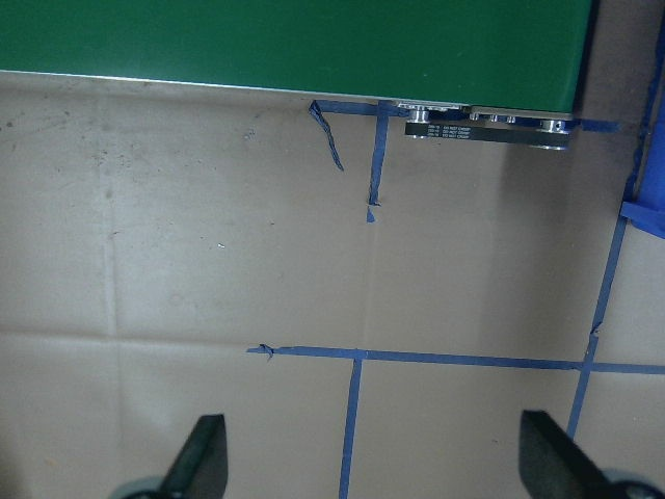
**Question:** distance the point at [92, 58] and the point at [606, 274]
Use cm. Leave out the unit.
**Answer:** 49

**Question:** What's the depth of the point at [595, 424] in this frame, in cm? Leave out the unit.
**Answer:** 52

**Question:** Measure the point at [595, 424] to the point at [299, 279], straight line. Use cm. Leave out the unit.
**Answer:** 36

